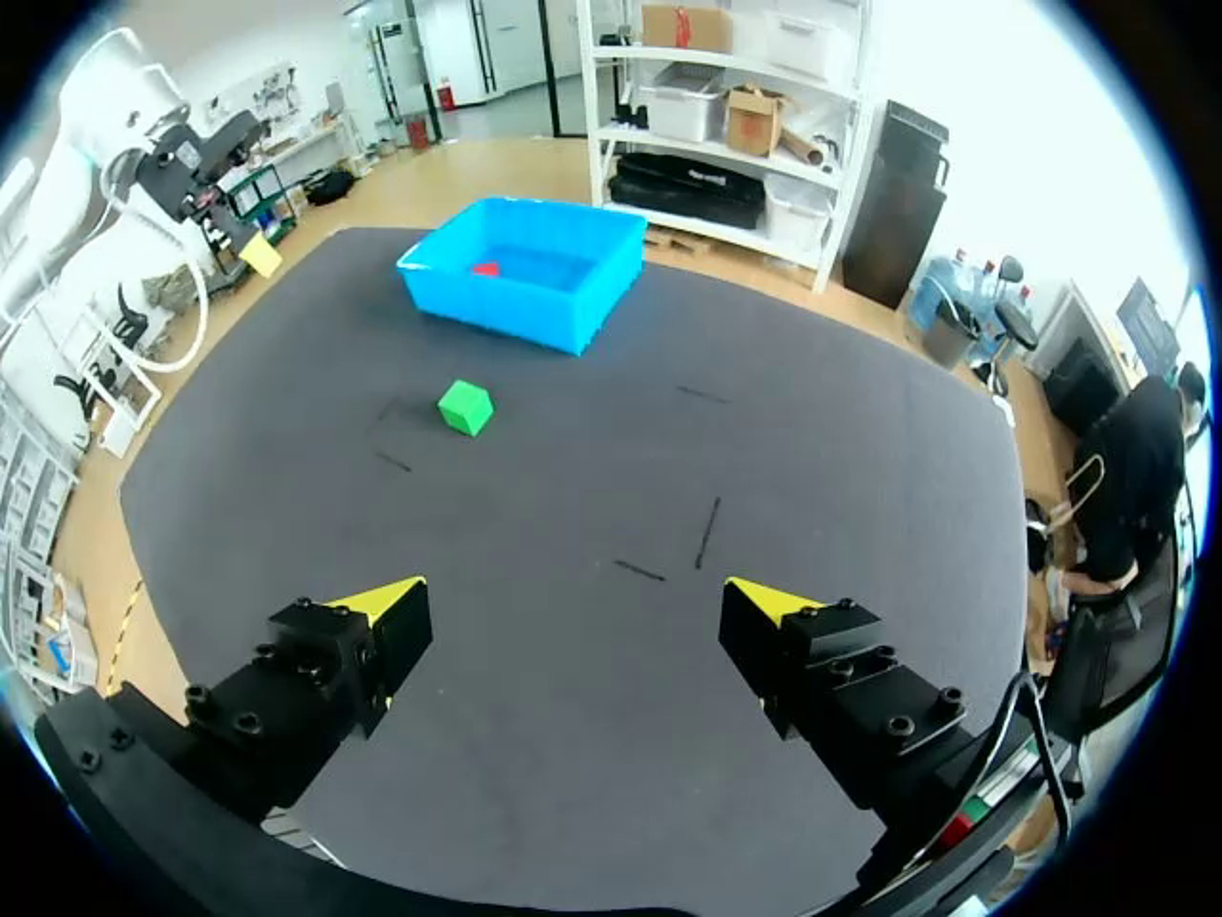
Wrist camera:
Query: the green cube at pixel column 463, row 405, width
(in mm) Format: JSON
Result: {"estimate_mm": 43}
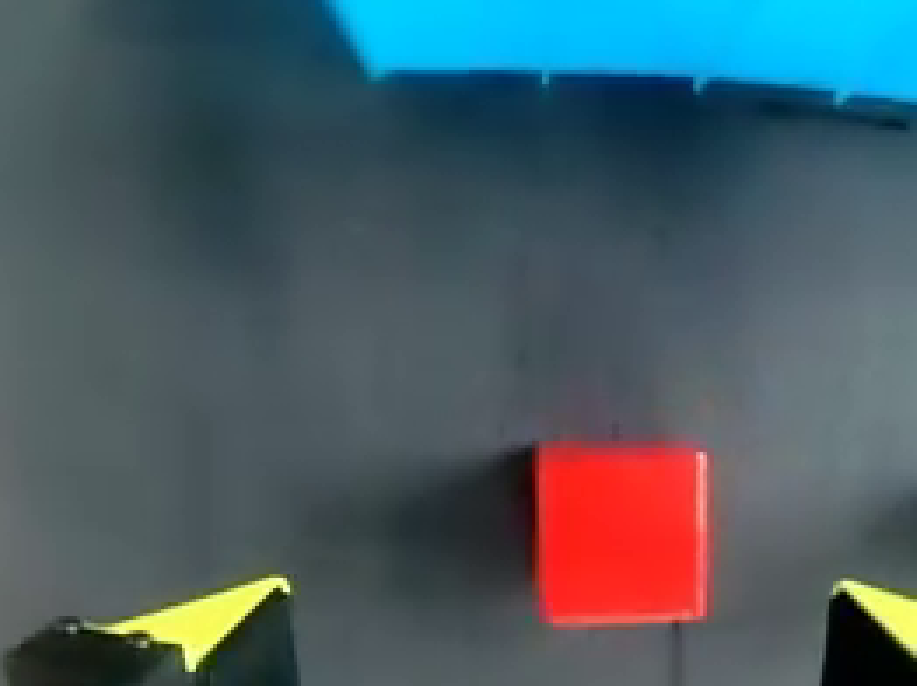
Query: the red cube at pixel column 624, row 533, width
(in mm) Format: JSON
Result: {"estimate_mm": 30}
